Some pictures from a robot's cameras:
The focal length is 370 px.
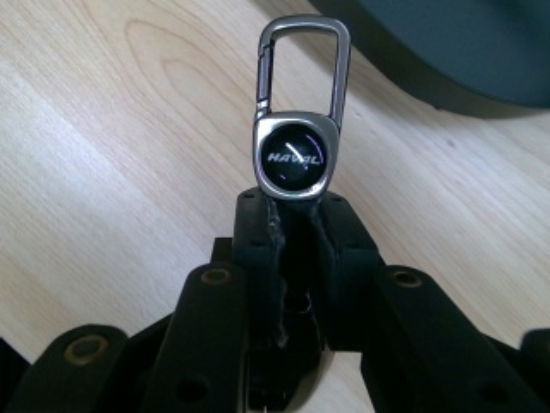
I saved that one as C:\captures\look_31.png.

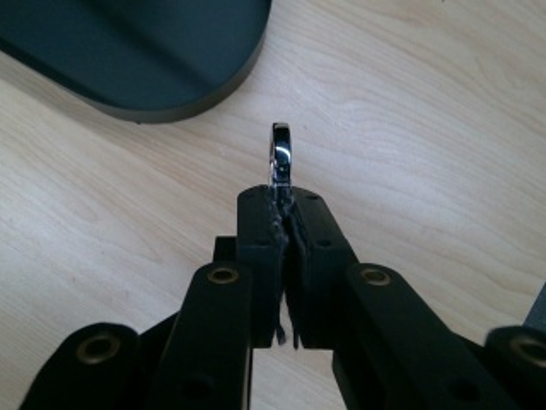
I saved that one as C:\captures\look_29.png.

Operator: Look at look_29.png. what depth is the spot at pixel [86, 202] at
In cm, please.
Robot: 23.1 cm
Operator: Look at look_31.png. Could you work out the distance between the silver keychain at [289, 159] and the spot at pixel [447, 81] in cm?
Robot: 8.0 cm
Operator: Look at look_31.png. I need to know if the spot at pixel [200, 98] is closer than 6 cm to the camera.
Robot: nope
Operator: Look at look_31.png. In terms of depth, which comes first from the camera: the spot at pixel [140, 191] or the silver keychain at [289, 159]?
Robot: the silver keychain at [289, 159]
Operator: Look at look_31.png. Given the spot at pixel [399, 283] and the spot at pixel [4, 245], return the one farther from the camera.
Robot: the spot at pixel [4, 245]
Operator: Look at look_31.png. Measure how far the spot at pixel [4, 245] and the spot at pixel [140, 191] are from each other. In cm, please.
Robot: 6.4 cm
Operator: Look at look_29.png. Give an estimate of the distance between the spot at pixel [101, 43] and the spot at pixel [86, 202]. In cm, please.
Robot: 10.5 cm
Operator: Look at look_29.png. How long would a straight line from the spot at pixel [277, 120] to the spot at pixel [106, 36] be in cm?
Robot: 12.5 cm
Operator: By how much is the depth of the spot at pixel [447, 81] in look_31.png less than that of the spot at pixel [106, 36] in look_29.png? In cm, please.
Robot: 10.9 cm
